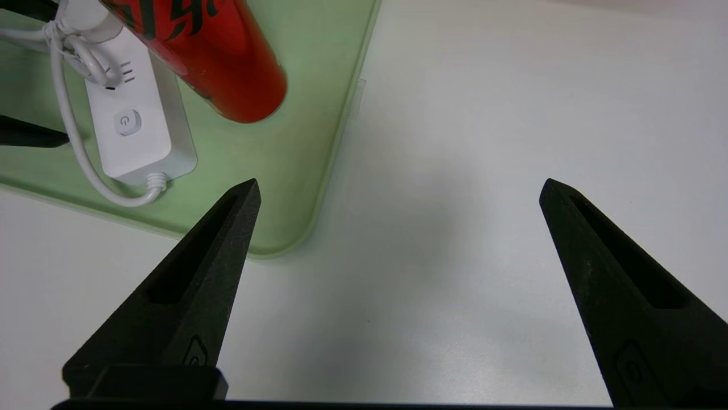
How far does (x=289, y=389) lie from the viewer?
226 millimetres

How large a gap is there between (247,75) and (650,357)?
0.218 meters

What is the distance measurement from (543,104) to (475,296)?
0.443 feet

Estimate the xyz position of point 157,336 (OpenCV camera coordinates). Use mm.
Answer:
(-38, 24, 67)

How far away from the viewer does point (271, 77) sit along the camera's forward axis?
237 millimetres

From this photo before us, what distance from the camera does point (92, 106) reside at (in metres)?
0.245

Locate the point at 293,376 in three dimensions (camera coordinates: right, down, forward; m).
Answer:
(-0.046, 0.104, 0.228)

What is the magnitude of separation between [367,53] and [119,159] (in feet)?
0.591

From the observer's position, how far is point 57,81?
0.819ft

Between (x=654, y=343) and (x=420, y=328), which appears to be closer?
(x=654, y=343)

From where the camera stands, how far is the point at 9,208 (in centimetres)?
27.3

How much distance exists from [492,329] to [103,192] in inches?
10.41

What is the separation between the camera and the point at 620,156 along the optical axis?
0.233 metres

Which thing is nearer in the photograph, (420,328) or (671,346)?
(671,346)

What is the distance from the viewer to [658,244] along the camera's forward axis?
0.220 meters

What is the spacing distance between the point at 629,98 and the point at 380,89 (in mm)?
164

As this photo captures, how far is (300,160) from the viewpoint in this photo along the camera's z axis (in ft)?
0.830

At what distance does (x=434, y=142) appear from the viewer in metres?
0.248

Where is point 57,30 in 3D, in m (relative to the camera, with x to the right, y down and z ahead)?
(-0.207, -0.119, 0.245)

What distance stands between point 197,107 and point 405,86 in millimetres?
152

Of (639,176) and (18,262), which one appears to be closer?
(639,176)

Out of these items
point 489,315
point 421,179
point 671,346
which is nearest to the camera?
point 671,346

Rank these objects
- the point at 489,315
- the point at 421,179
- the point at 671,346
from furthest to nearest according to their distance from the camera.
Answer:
the point at 421,179 > the point at 489,315 > the point at 671,346
